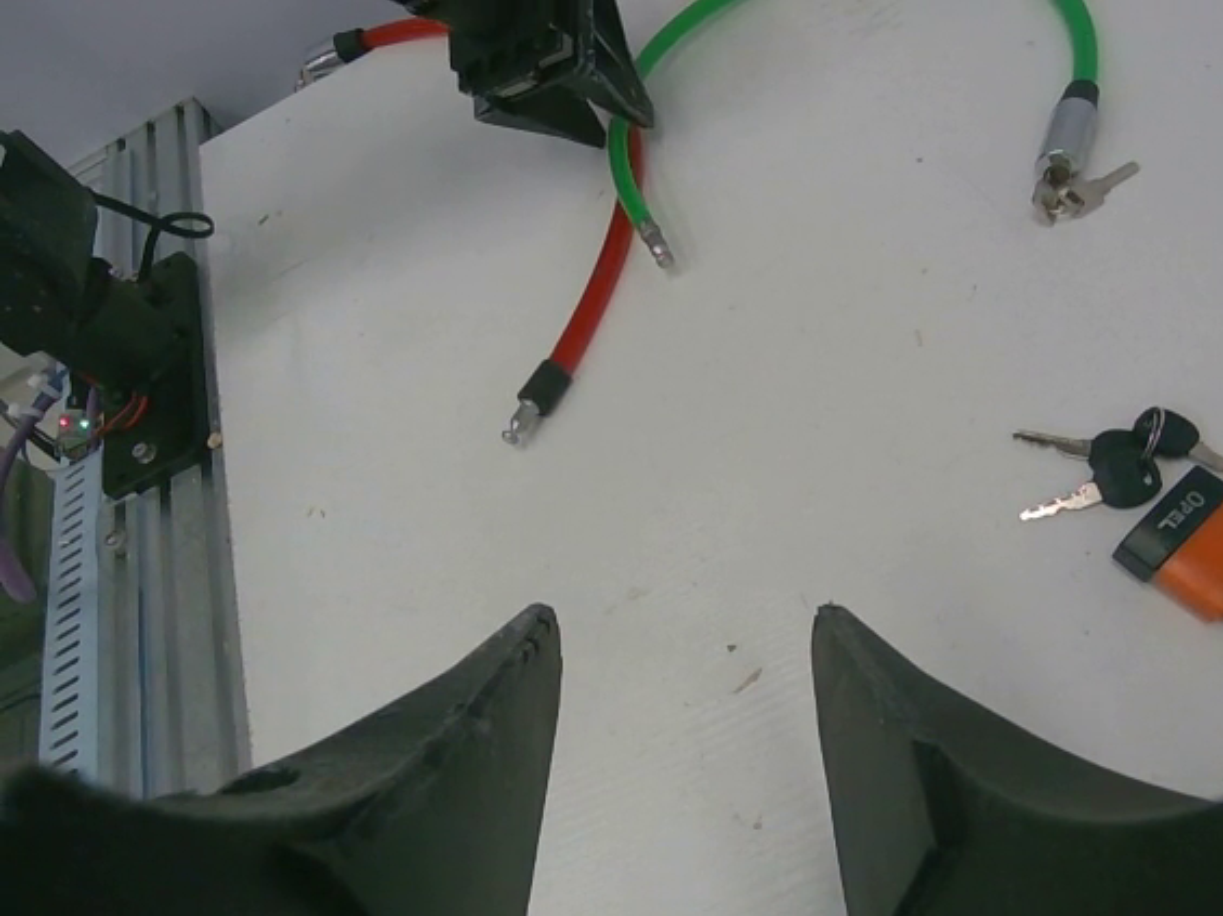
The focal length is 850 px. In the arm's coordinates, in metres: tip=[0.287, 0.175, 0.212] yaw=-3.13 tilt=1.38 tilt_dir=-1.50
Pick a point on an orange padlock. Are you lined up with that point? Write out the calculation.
Orange padlock: at (1204, 544)
Going straight down, the gripper lands at: (835, 808)
Offset right in the image ≈ 0.142 m
Offset up in the image ≈ 0.080 m
Image right, in the arm's axes = (cos(yaw), sin(yaw)) = (cos(-3.13), sin(-3.13)) = (-1.000, -0.012)
Image up, in the arm's axes = (-sin(yaw), cos(yaw)) = (0.012, -1.000)
Move = offset right × image right + offset up × image up = 0.142 × (-1.000, -0.012) + 0.080 × (0.012, -1.000) = (-0.141, -0.082) m
Goal = tip + move = (0.287, 0.175) + (-0.141, -0.082) = (0.146, 0.093) m
Distance to move = √((-0.141)² + (-0.082)²) = 0.163 m
Lined up (within 0.02 m)? 0.163 ≥ 0.02, so no
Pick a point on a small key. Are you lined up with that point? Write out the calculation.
Small key: at (1180, 440)
Going straight down, the gripper lands at: (835, 808)
Offset right in the image ≈ 0.150 m
Offset up in the image ≈ 0.132 m
Image right, in the arm's axes = (cos(yaw), sin(yaw)) = (cos(-3.13), sin(-3.13)) = (-1.000, -0.012)
Image up, in the arm's axes = (-sin(yaw), cos(yaw)) = (0.012, -1.000)
Move = offset right × image right + offset up × image up = 0.150 × (-1.000, -0.012) + 0.132 × (0.012, -1.000) = (-0.148, -0.134) m
Goal = tip + move = (0.287, 0.175) + (-0.148, -0.134) = (0.139, 0.041) m
Distance to move = √((-0.148)² + (-0.134)²) = 0.200 m
Lined up (within 0.02 m)? 0.200 ≥ 0.02, so no
